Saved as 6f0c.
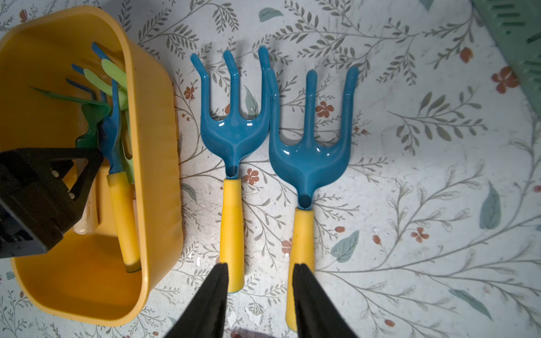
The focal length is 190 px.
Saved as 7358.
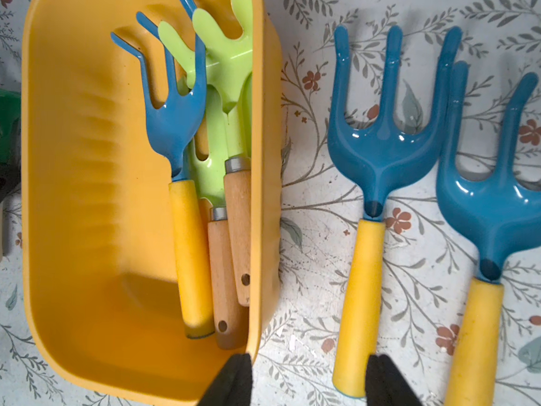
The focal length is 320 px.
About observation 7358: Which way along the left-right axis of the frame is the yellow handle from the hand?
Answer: right
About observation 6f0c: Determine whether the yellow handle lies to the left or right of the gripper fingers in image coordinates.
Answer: left
